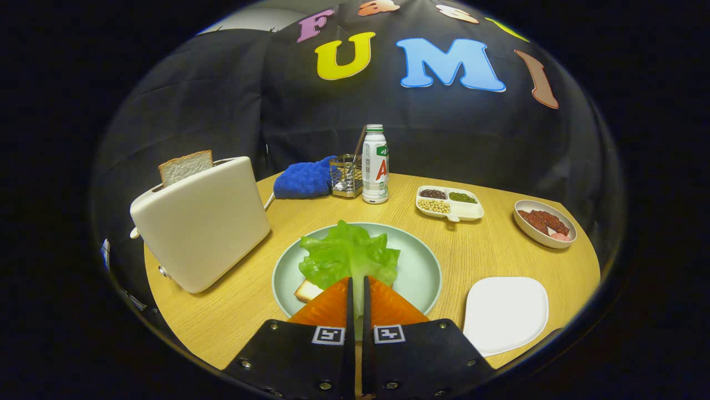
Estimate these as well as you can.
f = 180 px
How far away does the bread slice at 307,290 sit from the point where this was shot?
Looking through the camera, the bread slice at 307,290 is about 172 mm away.
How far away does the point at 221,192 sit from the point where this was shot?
Looking through the camera, the point at 221,192 is about 195 mm away.
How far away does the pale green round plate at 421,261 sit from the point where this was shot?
Looking through the camera, the pale green round plate at 421,261 is about 219 mm away.
